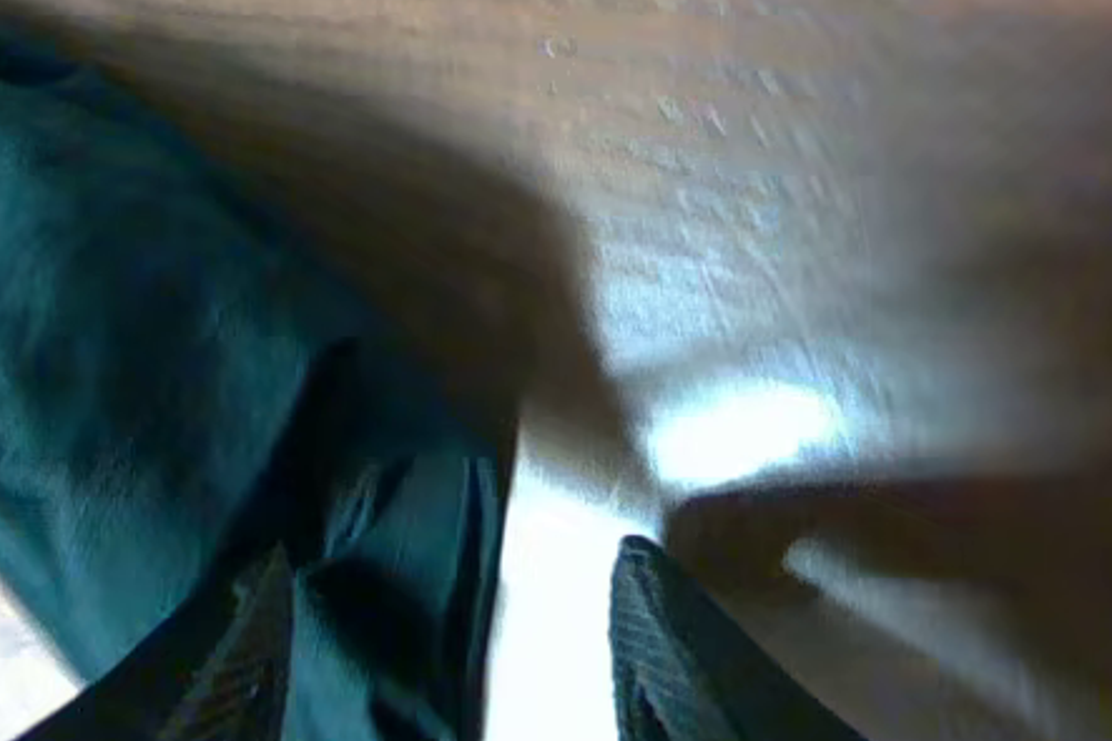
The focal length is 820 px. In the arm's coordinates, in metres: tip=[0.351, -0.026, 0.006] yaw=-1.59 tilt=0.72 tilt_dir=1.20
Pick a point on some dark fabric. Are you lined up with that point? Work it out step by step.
Dark fabric: at (124, 380)
Going straight down, the gripper lands at: (542, 540)
Offset right in the image ≈ -0.030 m
Offset up in the image ≈ 0.025 m
Image right, in the arm's axes = (cos(yaw), sin(yaw)) = (cos(-1.59), sin(-1.59)) = (-0.019, -1.000)
Image up, in the arm's axes = (-sin(yaw), cos(yaw)) = (1.000, -0.019)
Move = offset right × image right + offset up × image up = -0.030 × (-0.019, -1.000) + 0.025 × (1.000, -0.019) = (0.026, 0.030) m
Goal = tip + move = (0.351, -0.026) + (0.026, 0.030) = (0.377, 0.004) m
Distance to move = √(0.026² + 0.030²) = 0.040 m
Lined up (within 0.02 m)? 0.040 ≥ 0.02, so no
